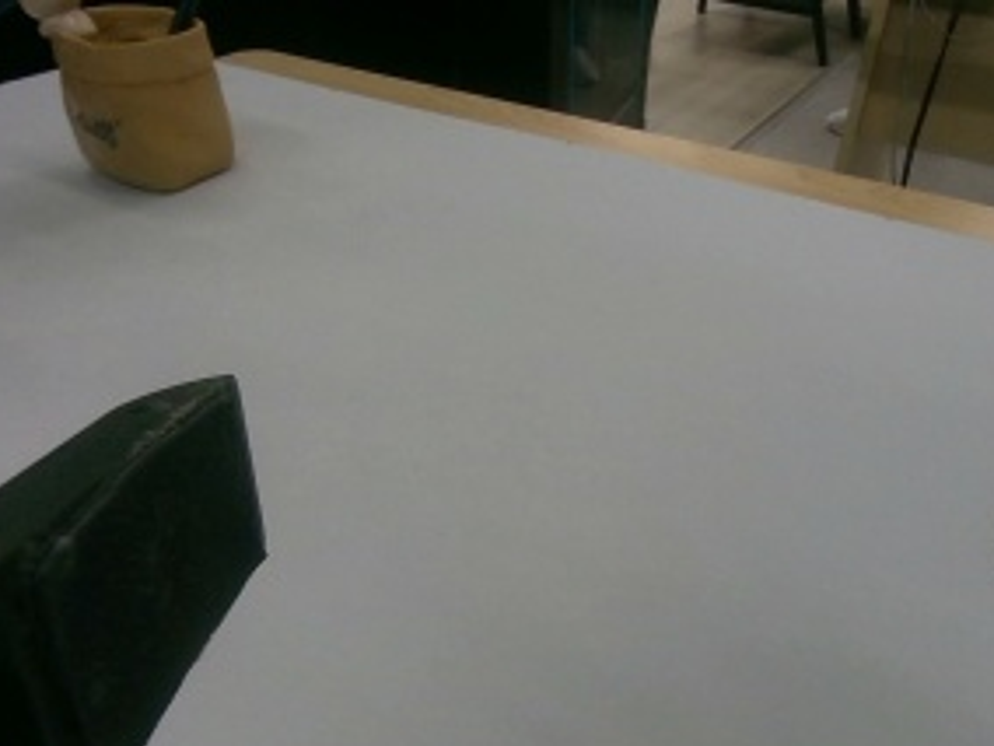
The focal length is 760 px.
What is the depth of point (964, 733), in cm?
19.0
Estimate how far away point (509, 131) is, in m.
0.50
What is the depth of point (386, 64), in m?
1.41
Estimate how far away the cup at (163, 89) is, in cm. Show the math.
Real span ~ 7.8 cm
Opposite edges: (69, 114), (215, 76)
Apparent span = sqrt((215 - 69)**2 + (114 - 76)**2) = 151 px
Distance from the camera = focal length * real span / apparent span = 760 * 7.8 / 151 = 39.3 cm
